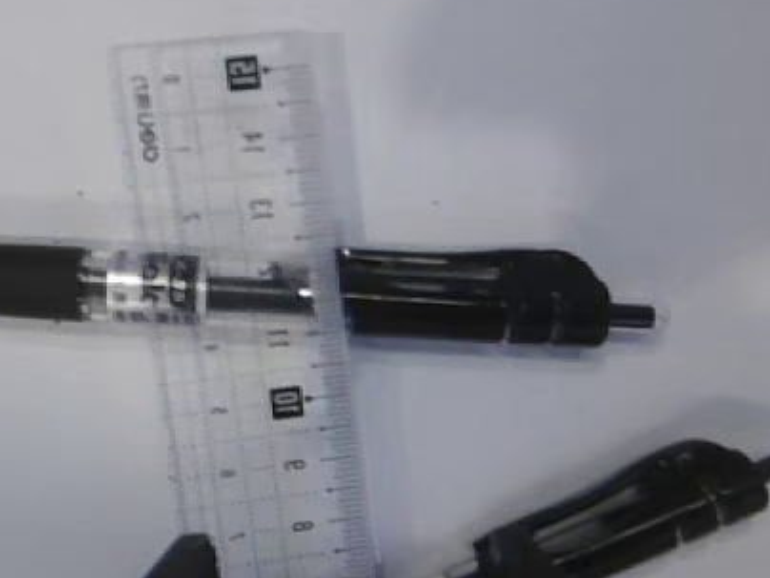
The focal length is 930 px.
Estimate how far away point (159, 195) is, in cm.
14.9
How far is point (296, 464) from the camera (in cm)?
15.8
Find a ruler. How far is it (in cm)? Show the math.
Position in the image: (222, 117)
Opposite edges: (170, 460), (358, 439)
Apparent size = √((358 - 170)² + (460 - 439)²) = 189 px
True size ≈ 3.2 cm
Distance from the camera = focal length × true size / apparent size = 930 × 3.2 / 189 = 15.7 cm
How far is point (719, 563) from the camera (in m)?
0.170
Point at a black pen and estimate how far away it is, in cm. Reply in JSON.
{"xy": [492, 294], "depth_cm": 15.1}
